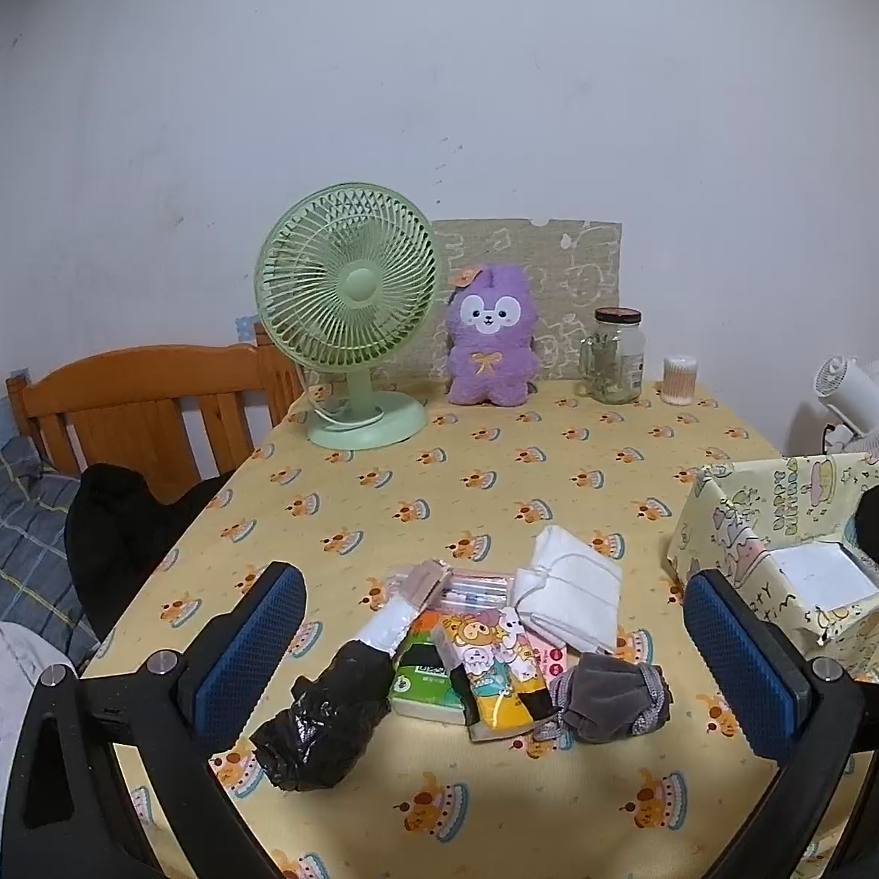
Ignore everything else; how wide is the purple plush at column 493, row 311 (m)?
About 0.120m.

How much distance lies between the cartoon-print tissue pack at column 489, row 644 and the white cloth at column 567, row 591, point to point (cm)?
About 7.1cm.

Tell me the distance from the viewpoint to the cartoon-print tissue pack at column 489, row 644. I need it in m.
Close to 0.228m.

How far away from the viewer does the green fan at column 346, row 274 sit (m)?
I'd say 0.429m.

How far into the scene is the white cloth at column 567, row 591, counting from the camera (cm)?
Close to 27.7cm.

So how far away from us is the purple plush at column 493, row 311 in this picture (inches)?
Somewhere near 25.7in.

